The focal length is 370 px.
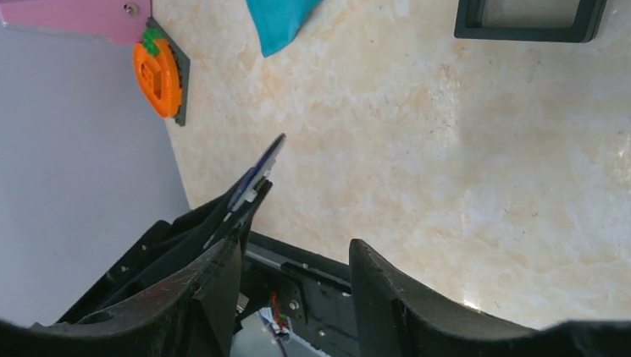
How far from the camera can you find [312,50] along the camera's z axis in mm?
355

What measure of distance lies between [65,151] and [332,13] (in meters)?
0.566

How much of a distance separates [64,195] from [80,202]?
28 mm

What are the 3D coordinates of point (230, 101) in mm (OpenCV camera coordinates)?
(-115, -103, 493)

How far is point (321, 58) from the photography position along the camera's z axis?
1.145 ft

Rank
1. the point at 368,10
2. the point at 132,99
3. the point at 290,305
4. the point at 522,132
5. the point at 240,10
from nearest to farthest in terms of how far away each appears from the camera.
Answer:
1. the point at 522,132
2. the point at 368,10
3. the point at 240,10
4. the point at 290,305
5. the point at 132,99

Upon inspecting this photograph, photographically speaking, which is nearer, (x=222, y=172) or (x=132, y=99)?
(x=222, y=172)

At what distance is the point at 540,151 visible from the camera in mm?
236

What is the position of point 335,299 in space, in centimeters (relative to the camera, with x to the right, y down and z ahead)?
(2.5, 15.0, 44.8)

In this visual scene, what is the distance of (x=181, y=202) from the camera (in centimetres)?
78.8

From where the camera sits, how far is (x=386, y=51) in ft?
0.970

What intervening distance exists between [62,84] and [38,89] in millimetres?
37

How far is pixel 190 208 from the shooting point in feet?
2.628

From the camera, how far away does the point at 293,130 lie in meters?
0.414

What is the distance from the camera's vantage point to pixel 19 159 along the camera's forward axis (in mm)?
591

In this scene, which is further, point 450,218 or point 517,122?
point 450,218

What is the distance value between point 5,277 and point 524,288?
0.753 metres

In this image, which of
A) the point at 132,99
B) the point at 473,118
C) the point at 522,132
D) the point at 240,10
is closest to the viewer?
the point at 522,132

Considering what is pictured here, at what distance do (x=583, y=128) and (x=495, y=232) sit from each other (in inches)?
3.66

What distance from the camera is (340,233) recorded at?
1.339 feet

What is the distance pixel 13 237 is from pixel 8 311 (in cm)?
12.9

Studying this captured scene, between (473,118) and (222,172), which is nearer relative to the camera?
(473,118)

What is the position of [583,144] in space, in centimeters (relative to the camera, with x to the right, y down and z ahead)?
(15.6, -2.0, 21.8)
